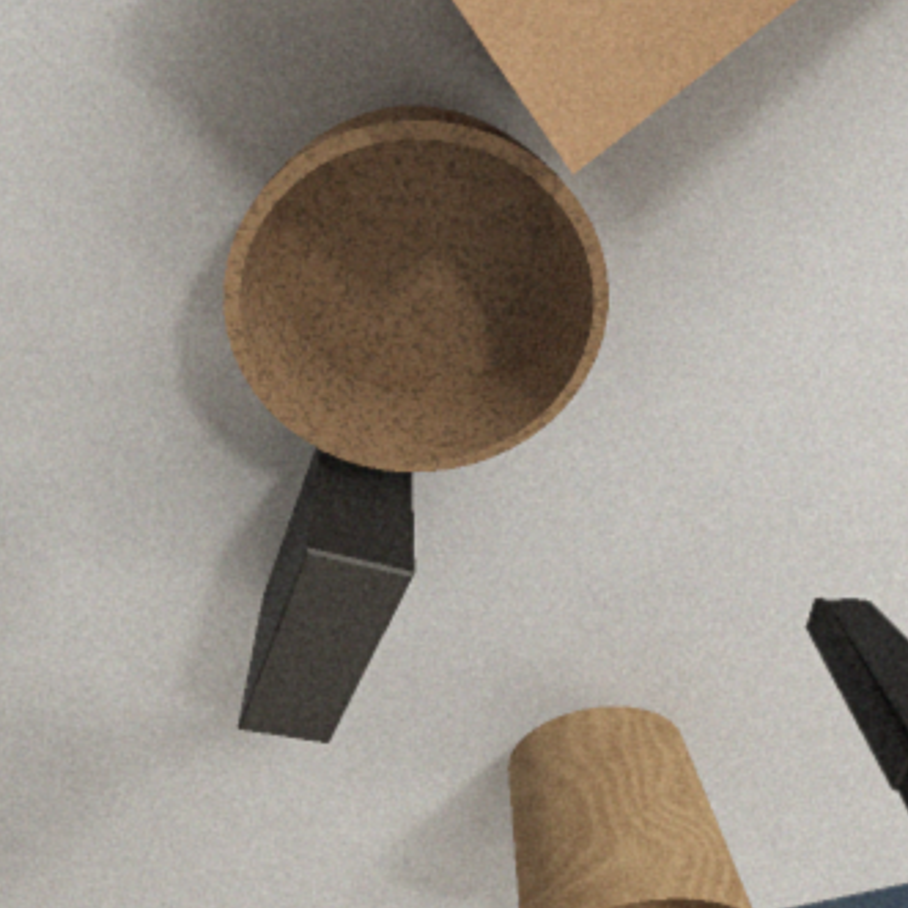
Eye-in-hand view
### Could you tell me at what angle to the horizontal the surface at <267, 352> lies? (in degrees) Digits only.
85

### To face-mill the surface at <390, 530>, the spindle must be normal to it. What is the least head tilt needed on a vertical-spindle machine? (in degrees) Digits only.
90

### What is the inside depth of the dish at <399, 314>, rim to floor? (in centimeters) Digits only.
2.5

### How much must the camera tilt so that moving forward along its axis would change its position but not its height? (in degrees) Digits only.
53

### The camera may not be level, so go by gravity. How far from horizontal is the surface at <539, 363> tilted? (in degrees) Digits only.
83

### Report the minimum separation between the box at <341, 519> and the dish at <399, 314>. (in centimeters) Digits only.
1.1

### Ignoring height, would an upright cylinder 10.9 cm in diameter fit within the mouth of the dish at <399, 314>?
No

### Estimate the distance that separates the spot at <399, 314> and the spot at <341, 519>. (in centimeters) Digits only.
4.9

